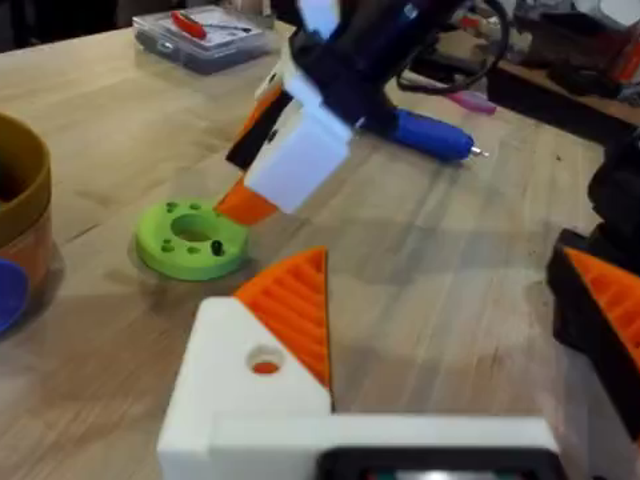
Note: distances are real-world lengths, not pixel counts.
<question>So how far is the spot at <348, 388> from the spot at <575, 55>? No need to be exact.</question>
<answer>They're about 201 centimetres apart.</answer>
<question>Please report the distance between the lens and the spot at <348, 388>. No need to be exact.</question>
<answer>Maybe 33 centimetres.</answer>
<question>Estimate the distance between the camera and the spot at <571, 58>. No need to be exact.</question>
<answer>190 centimetres, roughly.</answer>
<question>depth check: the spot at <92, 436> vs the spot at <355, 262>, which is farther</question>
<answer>Probably the spot at <355, 262>.</answer>
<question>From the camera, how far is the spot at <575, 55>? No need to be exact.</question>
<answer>Approximately 189 centimetres.</answer>
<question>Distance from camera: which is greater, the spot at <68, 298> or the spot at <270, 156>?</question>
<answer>I'd go with the spot at <68, 298>.</answer>
